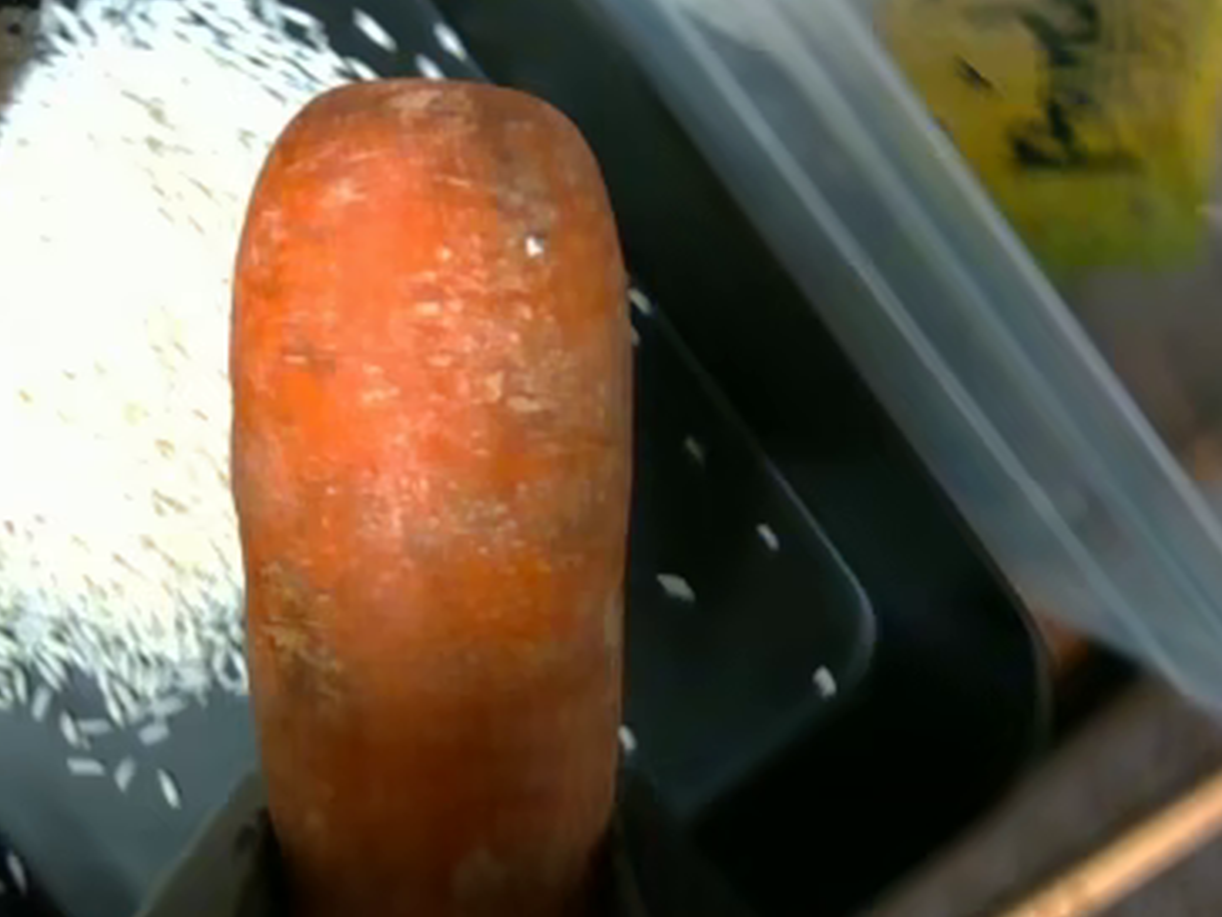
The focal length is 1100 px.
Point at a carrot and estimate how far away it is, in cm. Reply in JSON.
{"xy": [431, 317], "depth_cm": 7.3}
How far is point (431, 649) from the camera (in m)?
0.075
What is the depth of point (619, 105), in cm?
17.6
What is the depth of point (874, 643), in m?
0.209
